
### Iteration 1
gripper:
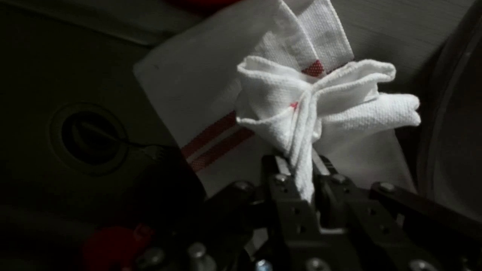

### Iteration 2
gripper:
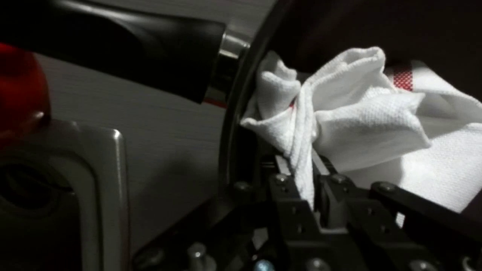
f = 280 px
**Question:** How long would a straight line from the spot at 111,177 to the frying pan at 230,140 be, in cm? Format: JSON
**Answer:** {"result_cm": 12.2}

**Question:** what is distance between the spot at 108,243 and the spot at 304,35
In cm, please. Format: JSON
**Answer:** {"result_cm": 23.4}

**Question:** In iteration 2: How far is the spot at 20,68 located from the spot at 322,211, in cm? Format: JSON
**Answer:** {"result_cm": 17.7}

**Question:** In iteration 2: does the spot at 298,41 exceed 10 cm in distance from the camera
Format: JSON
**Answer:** {"result": true}

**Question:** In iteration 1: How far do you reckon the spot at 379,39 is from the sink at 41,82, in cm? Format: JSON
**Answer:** {"result_cm": 41.2}

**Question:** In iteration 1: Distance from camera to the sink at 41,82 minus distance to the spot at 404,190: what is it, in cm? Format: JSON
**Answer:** {"result_cm": 25.8}

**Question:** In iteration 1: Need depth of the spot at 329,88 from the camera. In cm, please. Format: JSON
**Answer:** {"result_cm": 15.5}

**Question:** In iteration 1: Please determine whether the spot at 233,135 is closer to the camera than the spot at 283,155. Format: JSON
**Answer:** {"result": false}

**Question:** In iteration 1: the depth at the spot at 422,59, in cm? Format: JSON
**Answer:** {"result_cm": 19.5}

